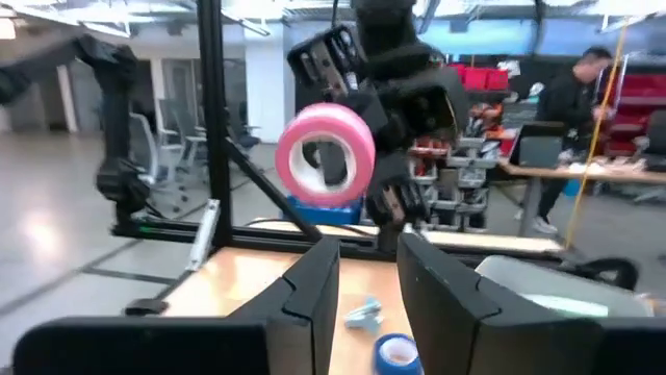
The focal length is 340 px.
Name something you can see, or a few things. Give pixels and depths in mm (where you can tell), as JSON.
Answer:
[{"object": "workbench", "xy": [629, 176], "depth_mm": 1928}, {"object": "person", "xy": [571, 104]}]

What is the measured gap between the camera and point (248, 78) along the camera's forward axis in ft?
16.43

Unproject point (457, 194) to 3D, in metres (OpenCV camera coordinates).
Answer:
(0.812, 0.028, 2.229)

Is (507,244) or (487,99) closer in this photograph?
(507,244)

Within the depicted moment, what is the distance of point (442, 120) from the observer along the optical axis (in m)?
0.28

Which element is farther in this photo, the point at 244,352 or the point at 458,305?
the point at 458,305

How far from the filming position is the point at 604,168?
2.08 metres

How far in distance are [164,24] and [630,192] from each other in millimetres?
6162

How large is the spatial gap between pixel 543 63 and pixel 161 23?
194.90 inches

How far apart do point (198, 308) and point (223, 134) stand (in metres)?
0.33

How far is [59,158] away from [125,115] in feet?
17.00

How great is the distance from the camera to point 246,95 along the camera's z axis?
505.0cm

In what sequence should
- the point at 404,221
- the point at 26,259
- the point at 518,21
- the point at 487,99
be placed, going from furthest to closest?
the point at 518,21 → the point at 26,259 → the point at 487,99 → the point at 404,221

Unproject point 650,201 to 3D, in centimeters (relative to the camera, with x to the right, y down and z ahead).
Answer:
(362.0, 13.1, 383.0)

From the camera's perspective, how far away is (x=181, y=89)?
4.20m

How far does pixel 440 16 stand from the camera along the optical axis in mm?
4445

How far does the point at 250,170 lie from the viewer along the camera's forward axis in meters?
0.68

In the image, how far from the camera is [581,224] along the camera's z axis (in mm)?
3123
